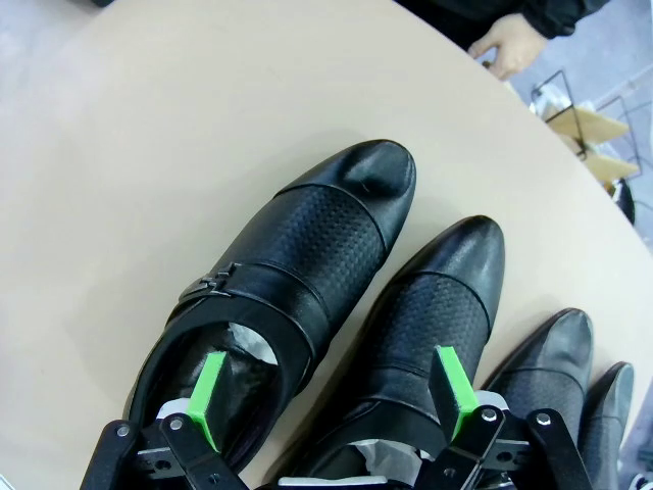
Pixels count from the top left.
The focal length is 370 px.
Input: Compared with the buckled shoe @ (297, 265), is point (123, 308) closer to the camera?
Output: No
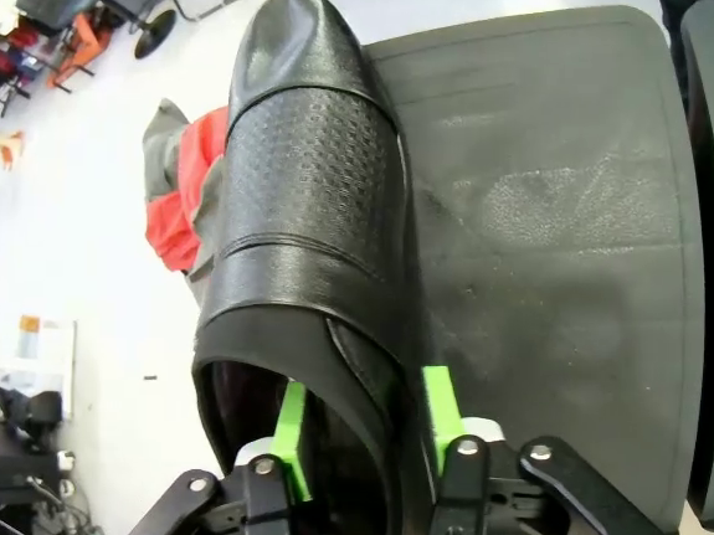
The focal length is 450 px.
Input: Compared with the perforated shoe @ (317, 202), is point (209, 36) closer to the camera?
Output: No
